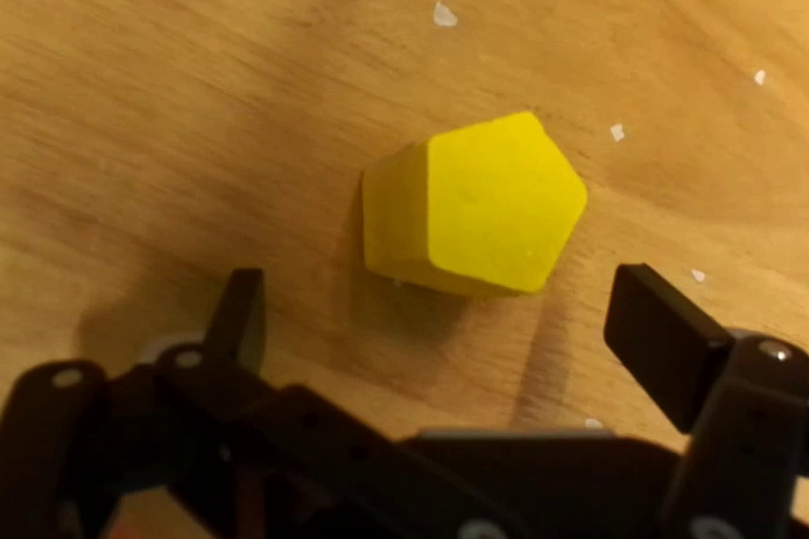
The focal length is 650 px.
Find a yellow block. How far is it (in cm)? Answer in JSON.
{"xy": [501, 204], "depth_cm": 13.9}
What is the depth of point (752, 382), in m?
0.105
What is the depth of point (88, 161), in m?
0.162
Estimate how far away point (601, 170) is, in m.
0.198
